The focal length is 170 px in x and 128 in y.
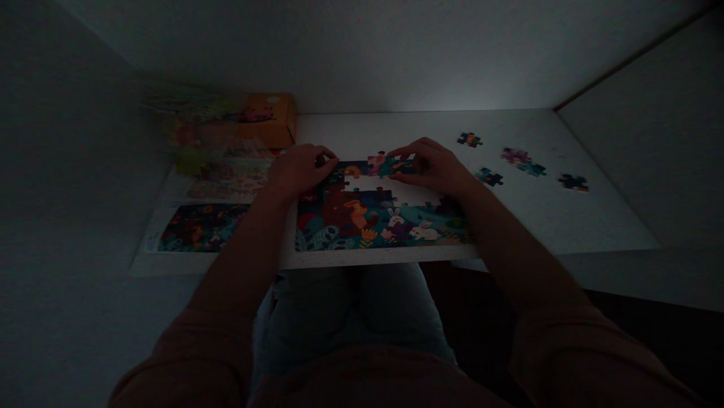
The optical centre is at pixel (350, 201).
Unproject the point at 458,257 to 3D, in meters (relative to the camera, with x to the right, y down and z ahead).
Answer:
(0.181, 0.124, 0.293)

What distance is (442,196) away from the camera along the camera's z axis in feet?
1.097

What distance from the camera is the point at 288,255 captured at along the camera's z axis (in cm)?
28.9

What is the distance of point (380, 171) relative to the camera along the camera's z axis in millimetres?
314

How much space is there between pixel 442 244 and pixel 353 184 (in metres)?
0.213

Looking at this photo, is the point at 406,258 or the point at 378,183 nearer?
the point at 406,258

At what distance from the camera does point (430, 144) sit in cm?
28.3

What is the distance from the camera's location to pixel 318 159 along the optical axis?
0.347m

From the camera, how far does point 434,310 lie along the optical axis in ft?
1.341

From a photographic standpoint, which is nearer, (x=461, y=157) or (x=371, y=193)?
(x=371, y=193)

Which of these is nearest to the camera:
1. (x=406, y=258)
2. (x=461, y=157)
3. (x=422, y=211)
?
(x=406, y=258)

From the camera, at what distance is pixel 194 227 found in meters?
0.301

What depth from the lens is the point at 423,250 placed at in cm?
29.5

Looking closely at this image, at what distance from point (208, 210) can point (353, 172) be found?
287 millimetres

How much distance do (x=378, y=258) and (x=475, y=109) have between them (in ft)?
1.700

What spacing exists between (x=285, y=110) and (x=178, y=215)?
0.323m

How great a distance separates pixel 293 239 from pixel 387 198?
19.4 centimetres

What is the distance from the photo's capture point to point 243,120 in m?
0.322

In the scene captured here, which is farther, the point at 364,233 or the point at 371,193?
the point at 371,193

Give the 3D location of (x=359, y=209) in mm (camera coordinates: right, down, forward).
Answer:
(16, 20, 322)

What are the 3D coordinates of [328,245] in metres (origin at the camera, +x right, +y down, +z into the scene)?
(-0.037, 0.098, 0.295)

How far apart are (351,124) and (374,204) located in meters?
0.265

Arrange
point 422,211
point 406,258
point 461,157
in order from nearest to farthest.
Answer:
point 406,258 → point 422,211 → point 461,157
